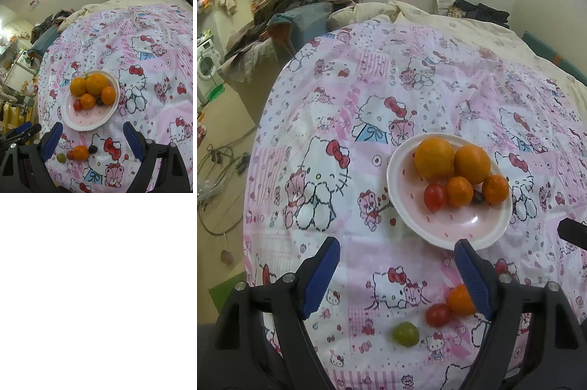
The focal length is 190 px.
How far does the camera sit from point (300, 254)? Round it. 19 cm.
Determine whether point (288, 164) is positioned farther from the camera than the cloth located at (365, 90). No.
What's the distance from my viewpoint to point (265, 262)? Round it. 19 cm.
For this image, is the camera closer to point (429, 88) or not, when compared with point (260, 159)? No.
Depth to point (443, 297), please. Round it. 20 cm.
Tell me the distance from the viewpoint to point (319, 148). Round it. 24 cm.
